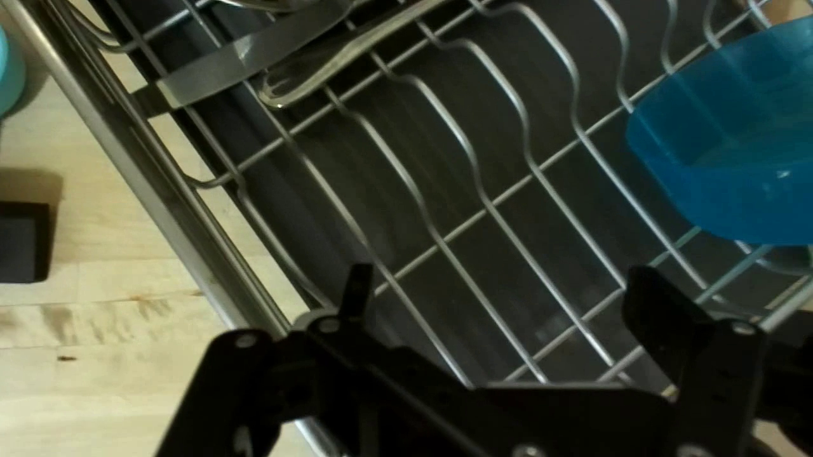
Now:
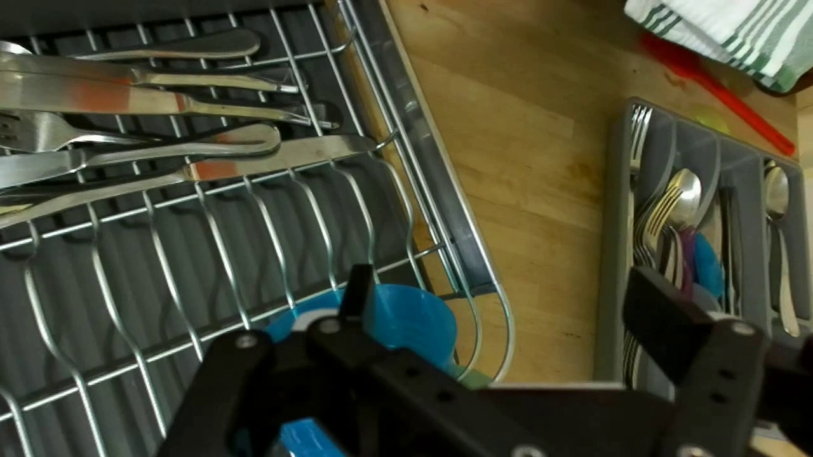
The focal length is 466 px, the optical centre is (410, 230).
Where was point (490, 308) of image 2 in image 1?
out of view
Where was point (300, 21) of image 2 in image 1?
out of view
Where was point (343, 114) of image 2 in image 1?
out of view
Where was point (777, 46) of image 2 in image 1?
out of view
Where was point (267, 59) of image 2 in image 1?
out of view
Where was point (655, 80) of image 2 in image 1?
out of view
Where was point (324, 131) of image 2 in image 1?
out of view
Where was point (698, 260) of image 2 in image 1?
out of view
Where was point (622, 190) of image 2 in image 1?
out of view
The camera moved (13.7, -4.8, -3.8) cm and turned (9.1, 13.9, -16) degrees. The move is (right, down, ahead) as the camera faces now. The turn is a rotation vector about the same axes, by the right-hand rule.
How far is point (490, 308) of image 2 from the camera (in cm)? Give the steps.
Match in image 1: out of view, so can't triangulate
Estimated depth: about 41.5 cm
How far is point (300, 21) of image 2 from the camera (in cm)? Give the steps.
Match in image 1: out of view, so can't triangulate
Estimated depth: about 37.0 cm
